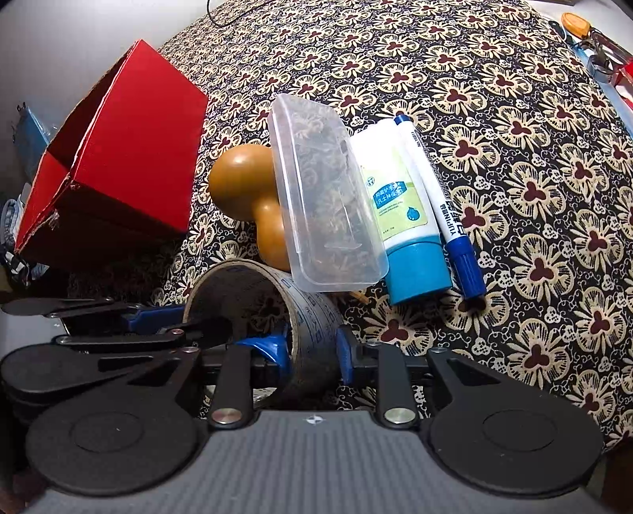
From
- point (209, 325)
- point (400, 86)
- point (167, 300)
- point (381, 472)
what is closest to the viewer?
point (381, 472)

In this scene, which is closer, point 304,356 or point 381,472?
point 381,472

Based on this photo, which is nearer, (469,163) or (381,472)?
(381,472)

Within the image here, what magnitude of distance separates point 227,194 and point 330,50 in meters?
0.200

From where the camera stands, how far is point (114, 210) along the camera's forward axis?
207mm

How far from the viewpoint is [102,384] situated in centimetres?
8.0

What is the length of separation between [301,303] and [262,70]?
29.0 cm

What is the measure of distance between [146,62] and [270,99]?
0.484 feet

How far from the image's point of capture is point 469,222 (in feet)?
0.537

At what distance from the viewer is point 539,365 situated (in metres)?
0.125

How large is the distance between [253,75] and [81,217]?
0.243 meters

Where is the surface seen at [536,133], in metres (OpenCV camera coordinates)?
(0.157, -0.088, 0.152)

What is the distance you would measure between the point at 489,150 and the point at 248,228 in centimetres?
19.3

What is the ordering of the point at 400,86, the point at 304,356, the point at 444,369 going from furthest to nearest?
the point at 400,86 > the point at 304,356 > the point at 444,369

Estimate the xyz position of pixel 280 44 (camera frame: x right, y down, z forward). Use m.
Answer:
(-0.043, -0.261, 0.291)

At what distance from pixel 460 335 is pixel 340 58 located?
26.6 centimetres

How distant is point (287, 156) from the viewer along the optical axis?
175 mm

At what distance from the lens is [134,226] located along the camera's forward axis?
238mm

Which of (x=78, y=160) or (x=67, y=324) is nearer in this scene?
(x=67, y=324)

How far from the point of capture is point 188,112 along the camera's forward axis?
28.5 centimetres

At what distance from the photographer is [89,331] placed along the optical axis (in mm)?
141

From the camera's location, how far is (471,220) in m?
0.164

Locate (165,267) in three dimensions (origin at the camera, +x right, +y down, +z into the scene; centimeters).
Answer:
(-15.1, 0.9, 27.0)
